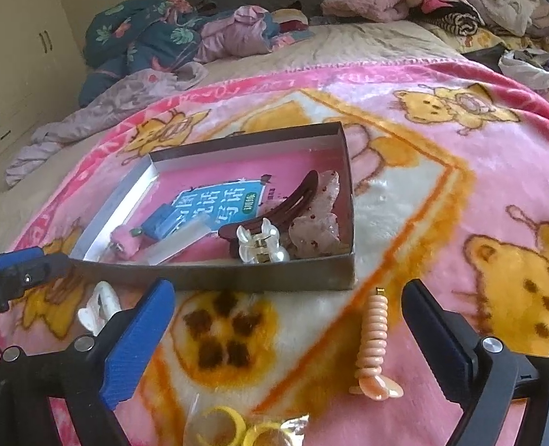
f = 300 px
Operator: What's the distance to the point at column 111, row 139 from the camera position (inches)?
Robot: 24.7 inches.
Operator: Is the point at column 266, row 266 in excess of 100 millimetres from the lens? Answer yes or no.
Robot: Yes.
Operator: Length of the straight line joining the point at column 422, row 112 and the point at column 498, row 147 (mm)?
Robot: 150 millimetres.
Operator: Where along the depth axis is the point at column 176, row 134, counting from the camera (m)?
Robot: 0.558 metres.
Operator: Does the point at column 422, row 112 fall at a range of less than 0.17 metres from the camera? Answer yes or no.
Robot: No.
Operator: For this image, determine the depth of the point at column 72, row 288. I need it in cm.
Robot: 29.8 centimetres.
